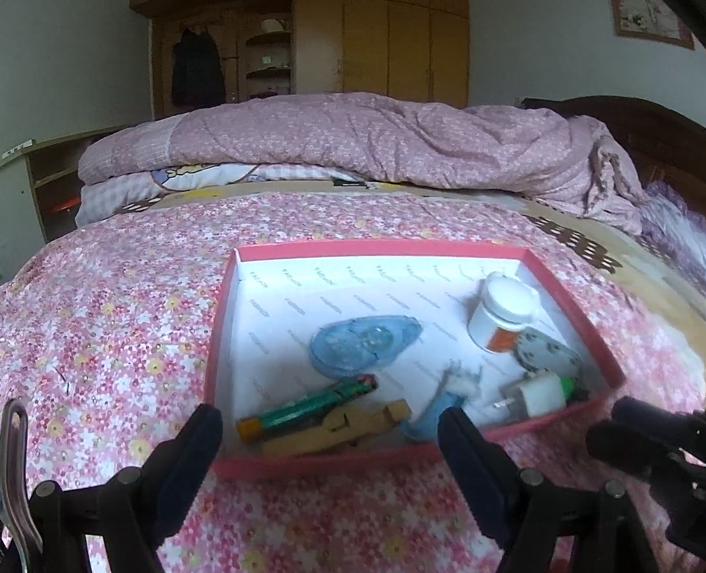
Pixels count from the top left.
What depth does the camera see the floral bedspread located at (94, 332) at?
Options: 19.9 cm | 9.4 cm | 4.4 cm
19.9 cm
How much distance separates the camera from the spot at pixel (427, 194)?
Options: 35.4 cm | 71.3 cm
71.3 cm
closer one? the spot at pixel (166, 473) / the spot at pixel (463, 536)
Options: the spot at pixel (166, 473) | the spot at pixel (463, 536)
the spot at pixel (166, 473)
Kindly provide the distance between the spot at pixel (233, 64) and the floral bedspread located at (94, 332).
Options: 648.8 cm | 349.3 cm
349.3 cm
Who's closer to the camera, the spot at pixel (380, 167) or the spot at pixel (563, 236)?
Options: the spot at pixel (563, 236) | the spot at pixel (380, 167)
the spot at pixel (563, 236)
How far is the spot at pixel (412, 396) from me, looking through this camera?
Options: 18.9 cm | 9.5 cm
18.9 cm
